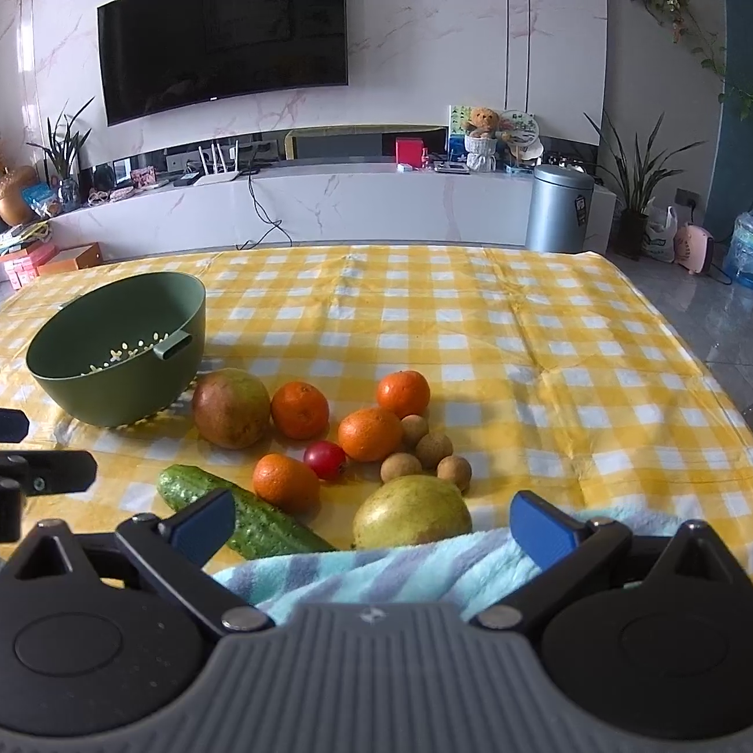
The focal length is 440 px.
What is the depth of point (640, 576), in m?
0.07
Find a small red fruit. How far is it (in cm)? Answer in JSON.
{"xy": [325, 459], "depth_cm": 30.7}
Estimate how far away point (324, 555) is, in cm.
21.4
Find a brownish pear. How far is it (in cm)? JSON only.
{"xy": [231, 409], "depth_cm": 30.6}
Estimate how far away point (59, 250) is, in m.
1.82
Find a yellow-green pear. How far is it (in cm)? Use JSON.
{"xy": [412, 513], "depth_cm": 22.4}
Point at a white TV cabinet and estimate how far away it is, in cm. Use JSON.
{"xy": [322, 203], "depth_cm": 172.6}
